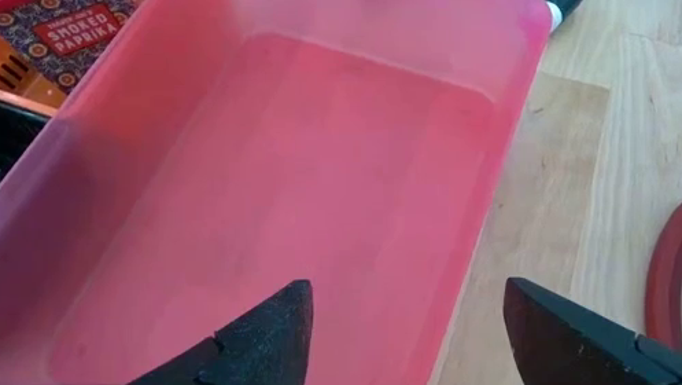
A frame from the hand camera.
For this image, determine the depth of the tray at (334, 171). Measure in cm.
approx. 24.8 cm

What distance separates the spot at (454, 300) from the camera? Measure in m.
approx. 0.208 m

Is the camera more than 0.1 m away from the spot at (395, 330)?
yes

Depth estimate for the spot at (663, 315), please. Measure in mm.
approx. 192 mm

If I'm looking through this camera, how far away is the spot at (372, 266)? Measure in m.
approx. 0.223 m

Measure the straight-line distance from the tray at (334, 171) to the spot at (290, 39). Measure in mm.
approx. 100 mm

